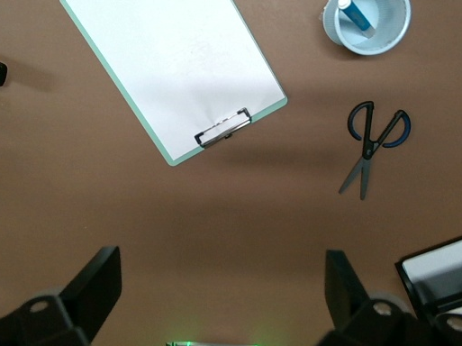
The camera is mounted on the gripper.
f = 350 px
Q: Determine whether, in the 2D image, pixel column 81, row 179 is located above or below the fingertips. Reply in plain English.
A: In the 2D image, pixel column 81, row 179 is above the fingertips.
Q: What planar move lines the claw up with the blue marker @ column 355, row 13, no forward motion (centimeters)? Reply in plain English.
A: Approximately 14.7 centimetres right and 17.4 centimetres up.
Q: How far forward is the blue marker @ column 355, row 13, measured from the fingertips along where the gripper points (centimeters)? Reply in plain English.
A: 29.3 centimetres along the approach axis.
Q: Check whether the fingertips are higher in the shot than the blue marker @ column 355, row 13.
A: No.
